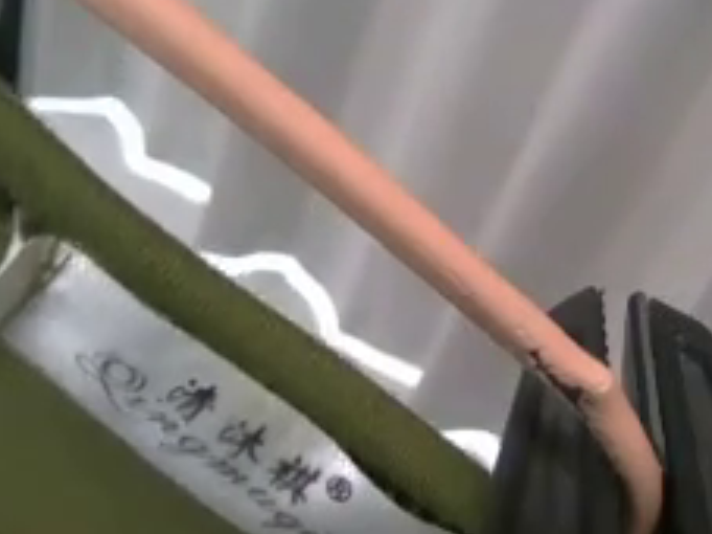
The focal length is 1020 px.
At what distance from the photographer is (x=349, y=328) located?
4.957ft

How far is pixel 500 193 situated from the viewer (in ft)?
4.044

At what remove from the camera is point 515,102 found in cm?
116.5

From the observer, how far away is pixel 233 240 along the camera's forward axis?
1.557 m

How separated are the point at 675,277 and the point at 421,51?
39.6 cm

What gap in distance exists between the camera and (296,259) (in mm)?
1538

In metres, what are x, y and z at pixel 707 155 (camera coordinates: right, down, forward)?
(0.368, -0.118, 1.033)

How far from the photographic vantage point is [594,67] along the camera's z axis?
1.077 metres

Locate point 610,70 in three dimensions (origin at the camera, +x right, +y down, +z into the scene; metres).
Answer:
(0.271, -0.207, 1.067)

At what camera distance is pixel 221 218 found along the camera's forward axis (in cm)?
154.0

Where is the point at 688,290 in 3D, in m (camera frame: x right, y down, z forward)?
(0.374, 0.024, 1.102)

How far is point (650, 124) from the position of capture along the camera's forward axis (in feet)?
3.488

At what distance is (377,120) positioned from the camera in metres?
1.304
